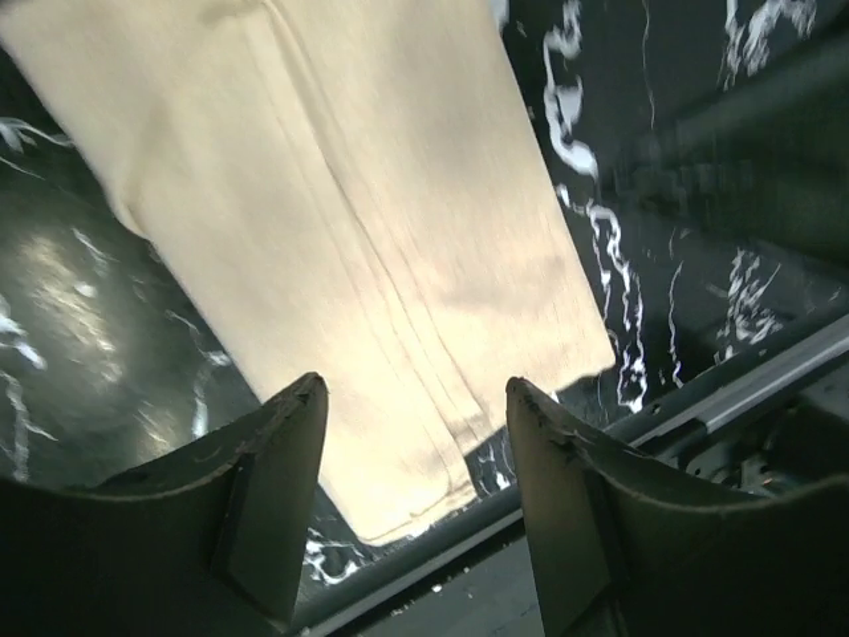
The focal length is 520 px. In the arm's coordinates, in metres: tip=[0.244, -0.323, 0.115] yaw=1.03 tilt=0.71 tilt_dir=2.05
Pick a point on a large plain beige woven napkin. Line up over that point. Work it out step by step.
Large plain beige woven napkin: pixel (325, 162)
Going straight down, the gripper lands at: (336, 313)
Gap right in the image: about -0.003 m
Gap up in the image: about 0.063 m
Image right, in the arm's axes = (cos(yaw), sin(yaw)) = (cos(1.03), sin(1.03)) = (0.515, 0.857)
Image up, in the arm's axes = (-sin(yaw), cos(yaw)) = (-0.857, 0.515)
Move = gap right * image right + gap up * image up = -0.003 * (0.515, 0.857) + 0.063 * (-0.857, 0.515) = (-0.056, 0.030) m
Goal = tip + move = (0.244, -0.323) + (-0.056, 0.030) = (0.188, -0.293) m
Distance to move = sqrt((-0.056)^2 + 0.030^2) = 0.064 m
Lined up already (within 0.02 m)? 0.064 >= 0.02, so no
